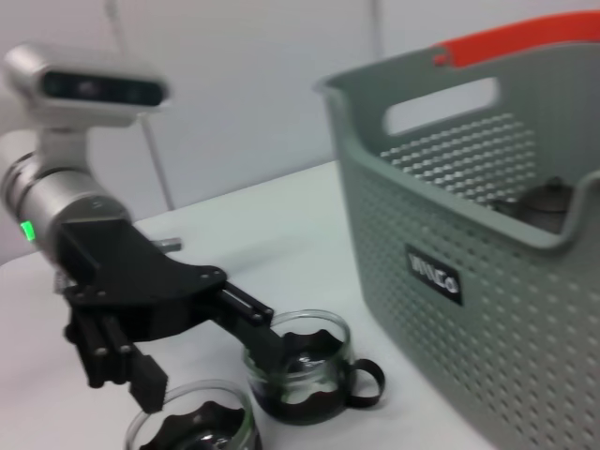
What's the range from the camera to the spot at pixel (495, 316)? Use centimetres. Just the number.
27.7
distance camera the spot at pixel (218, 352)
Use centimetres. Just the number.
46.9
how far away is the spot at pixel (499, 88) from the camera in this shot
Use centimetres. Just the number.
50.1
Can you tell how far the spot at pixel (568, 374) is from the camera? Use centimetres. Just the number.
24.2
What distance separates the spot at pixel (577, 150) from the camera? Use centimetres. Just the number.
51.3
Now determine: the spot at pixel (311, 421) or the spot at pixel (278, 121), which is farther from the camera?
spot at pixel (278, 121)
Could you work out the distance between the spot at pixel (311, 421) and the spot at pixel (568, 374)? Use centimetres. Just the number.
18.0
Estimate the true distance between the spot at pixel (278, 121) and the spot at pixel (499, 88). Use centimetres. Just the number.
37.4
